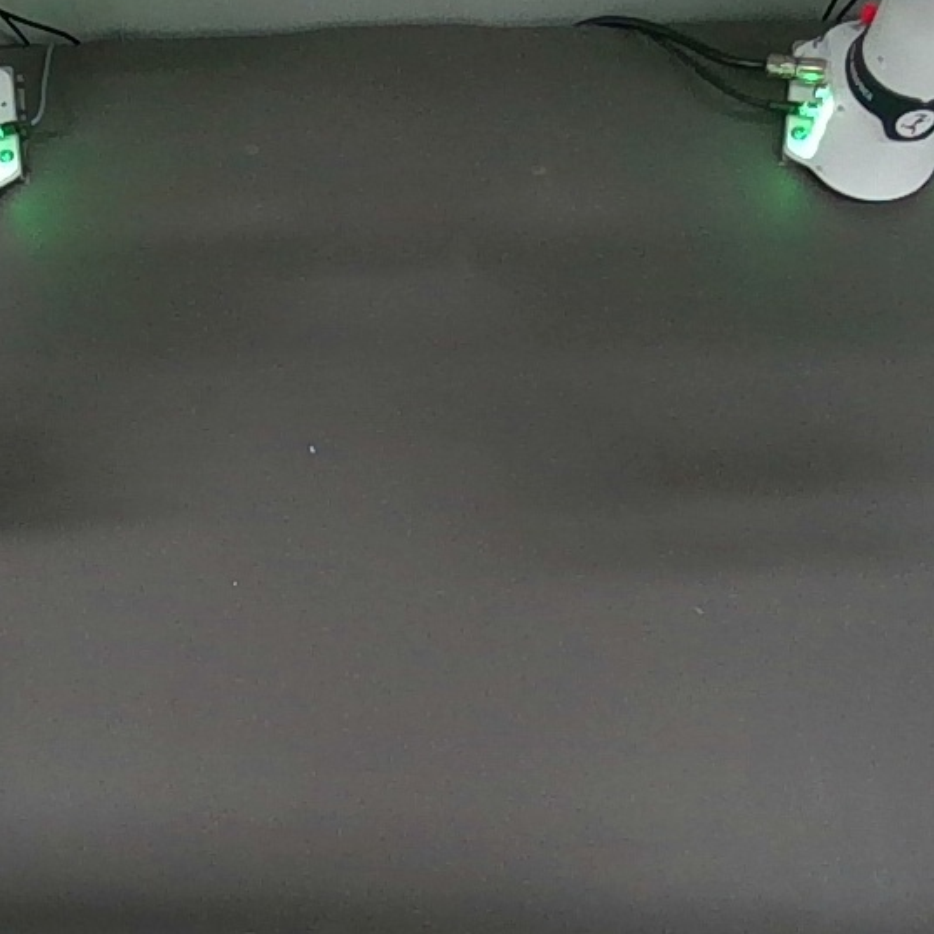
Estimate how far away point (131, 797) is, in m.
1.037
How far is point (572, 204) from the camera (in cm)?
123.7
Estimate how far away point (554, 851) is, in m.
1.005
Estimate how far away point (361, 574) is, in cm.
110.6
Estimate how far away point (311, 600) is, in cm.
109.6
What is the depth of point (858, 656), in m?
1.049
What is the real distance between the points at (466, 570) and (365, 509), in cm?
11.8
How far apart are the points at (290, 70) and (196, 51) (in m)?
0.119
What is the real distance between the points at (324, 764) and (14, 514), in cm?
40.2
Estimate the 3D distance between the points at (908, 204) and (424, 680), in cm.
73.7
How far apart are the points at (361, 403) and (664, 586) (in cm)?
35.5
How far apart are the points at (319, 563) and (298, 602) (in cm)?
4.4
